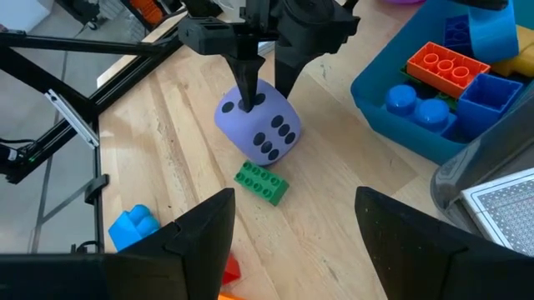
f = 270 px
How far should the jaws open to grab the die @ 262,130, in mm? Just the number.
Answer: 103
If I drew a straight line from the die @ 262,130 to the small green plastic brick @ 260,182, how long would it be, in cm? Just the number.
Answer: 7
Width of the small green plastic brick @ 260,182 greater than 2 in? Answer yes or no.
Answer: no
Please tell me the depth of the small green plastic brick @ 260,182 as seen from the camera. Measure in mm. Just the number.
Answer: 326
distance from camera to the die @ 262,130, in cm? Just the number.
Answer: 30
